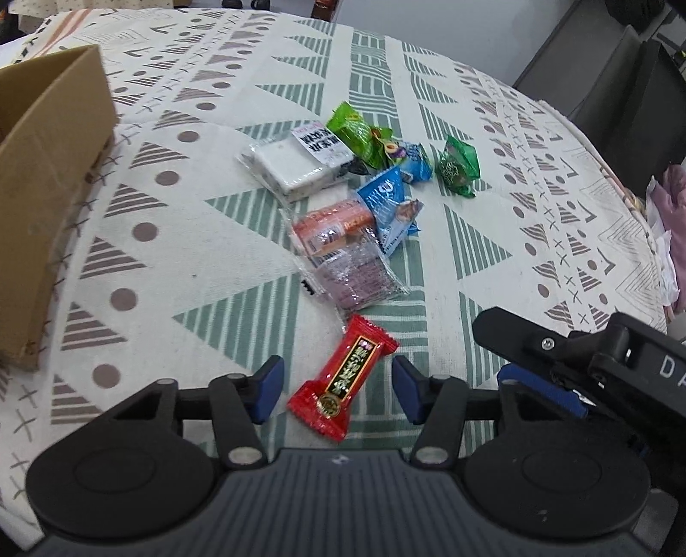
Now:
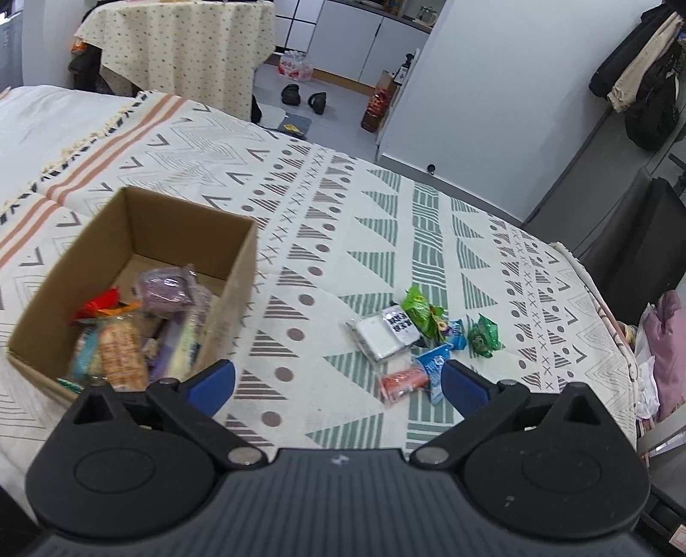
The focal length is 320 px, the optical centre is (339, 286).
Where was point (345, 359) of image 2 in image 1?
[240, 200]
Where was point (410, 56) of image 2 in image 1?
out of view
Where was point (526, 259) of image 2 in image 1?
[504, 102]
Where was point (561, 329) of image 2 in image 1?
[560, 179]
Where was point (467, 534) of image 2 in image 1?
on the gripper
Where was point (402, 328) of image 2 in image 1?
[324, 146]
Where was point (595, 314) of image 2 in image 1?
[597, 171]
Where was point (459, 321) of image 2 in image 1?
[418, 146]
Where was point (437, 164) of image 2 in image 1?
hidden
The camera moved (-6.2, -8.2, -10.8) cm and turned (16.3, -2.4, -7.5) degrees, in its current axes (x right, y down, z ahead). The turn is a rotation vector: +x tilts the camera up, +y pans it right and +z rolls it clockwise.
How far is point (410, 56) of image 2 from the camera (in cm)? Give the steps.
Same point in image 1: out of view, so can't triangulate
Estimated depth ≈ 134.0 cm
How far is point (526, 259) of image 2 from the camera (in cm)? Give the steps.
Same point in image 1: (504, 102)
Lens distortion: too large to triangulate
Estimated depth ≈ 56.9 cm
